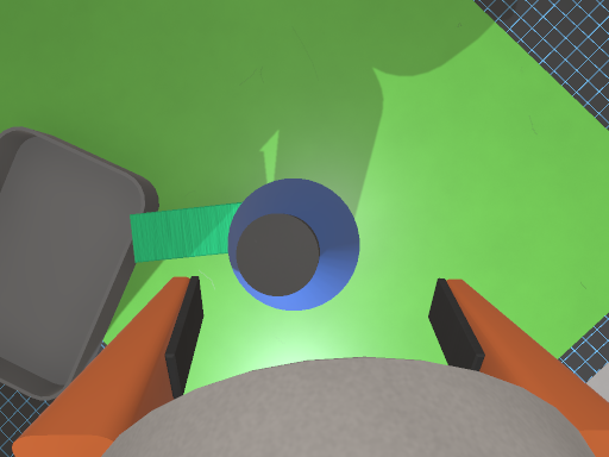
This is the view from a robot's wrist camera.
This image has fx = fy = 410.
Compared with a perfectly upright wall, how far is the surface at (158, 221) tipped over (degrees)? 90°
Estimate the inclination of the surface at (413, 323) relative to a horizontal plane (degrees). 0°
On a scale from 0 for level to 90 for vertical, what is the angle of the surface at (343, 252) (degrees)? 62°
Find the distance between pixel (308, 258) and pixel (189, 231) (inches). 6 inches
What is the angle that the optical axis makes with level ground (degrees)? 86°
